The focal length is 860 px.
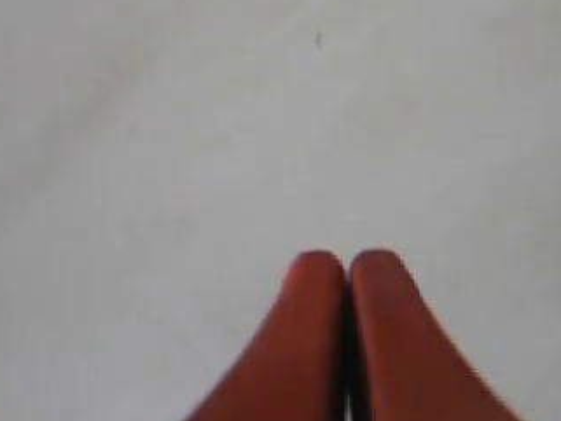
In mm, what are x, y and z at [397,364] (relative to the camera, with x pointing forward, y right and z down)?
(88, 12, 15)

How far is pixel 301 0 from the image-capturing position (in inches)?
14.93

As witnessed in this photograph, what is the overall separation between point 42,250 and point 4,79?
9.3 cm

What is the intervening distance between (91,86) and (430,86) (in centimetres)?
16.3

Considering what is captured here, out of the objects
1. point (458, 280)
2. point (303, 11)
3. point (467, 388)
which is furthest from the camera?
point (303, 11)

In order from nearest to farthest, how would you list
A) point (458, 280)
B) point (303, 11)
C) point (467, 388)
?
point (467, 388)
point (458, 280)
point (303, 11)

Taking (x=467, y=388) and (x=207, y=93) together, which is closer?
(x=467, y=388)

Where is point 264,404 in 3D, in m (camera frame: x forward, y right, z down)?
(0.082, -0.001, 0.017)

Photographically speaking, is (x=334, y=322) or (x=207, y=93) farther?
(x=207, y=93)

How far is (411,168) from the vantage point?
1.127ft

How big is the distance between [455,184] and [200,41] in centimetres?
13.9

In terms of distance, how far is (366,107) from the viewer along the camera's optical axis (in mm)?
356

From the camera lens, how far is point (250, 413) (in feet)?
0.265

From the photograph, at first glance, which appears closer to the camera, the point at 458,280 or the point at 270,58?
the point at 458,280

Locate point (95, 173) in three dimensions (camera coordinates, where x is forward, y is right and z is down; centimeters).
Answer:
(39.8, -8.4, -1.7)

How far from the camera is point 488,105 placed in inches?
13.30

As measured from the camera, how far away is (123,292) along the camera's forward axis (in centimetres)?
37.9

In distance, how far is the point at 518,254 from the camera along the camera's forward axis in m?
0.321

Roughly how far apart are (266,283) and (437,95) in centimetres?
10.4

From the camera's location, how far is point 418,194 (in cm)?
34.0

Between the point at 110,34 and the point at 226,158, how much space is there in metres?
0.093

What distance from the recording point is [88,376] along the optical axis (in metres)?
0.376

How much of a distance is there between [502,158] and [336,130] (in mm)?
70
